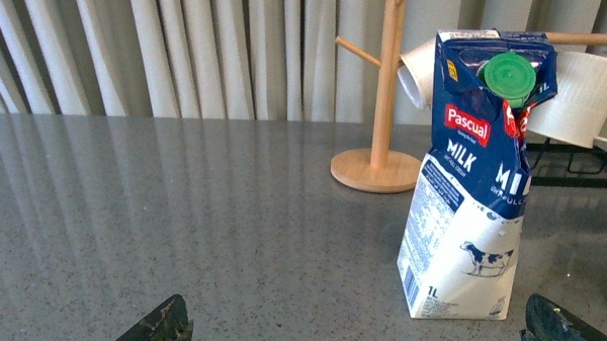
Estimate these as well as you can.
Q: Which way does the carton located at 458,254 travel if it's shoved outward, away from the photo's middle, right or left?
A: right
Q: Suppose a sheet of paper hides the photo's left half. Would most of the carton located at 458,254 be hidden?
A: no
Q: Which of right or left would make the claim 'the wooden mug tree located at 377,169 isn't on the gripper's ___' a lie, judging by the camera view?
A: right
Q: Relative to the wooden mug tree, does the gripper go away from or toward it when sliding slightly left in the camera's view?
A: away from
